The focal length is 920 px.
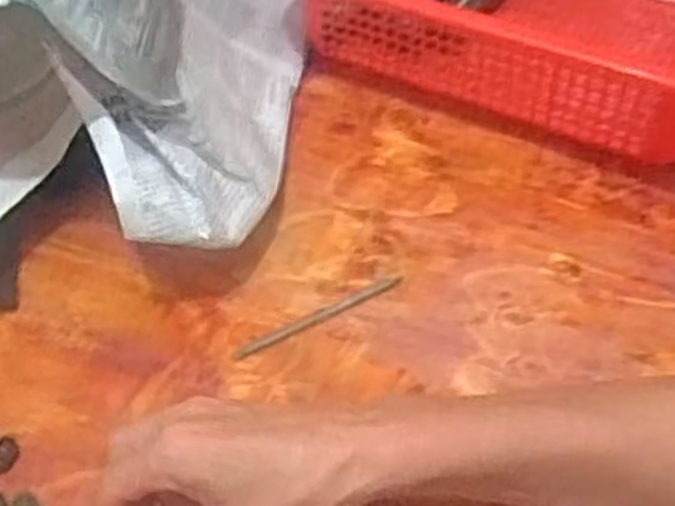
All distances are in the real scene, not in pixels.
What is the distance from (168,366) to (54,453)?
0.084 meters

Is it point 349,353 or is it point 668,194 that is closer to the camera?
point 349,353

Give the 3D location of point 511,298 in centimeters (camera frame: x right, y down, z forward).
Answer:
(10.2, 2.8, 57.0)

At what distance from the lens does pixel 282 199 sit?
0.620m

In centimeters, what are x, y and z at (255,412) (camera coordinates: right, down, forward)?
(-3.8, 7.4, 42.2)

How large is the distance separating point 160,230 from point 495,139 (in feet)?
0.855

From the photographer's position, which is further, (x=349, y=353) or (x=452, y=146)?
(x=452, y=146)

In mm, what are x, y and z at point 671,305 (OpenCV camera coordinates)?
(191, 32, 570)

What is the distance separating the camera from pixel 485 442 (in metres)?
0.411

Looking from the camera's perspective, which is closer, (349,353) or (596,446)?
(596,446)

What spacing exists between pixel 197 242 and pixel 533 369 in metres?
0.204

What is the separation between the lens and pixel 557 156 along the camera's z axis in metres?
0.650

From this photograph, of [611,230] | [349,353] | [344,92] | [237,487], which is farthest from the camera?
[344,92]

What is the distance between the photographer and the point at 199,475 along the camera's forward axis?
0.402 m

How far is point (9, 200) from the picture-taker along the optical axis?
553mm

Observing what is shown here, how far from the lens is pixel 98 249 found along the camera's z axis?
1.935 feet

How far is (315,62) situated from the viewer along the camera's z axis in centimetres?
69.9

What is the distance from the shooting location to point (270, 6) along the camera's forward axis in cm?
72.8

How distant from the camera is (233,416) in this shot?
0.420 meters

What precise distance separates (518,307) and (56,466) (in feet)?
0.934

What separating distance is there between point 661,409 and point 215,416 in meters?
0.195

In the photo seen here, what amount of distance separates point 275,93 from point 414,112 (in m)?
0.101

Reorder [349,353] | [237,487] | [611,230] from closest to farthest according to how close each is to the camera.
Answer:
[237,487]
[349,353]
[611,230]
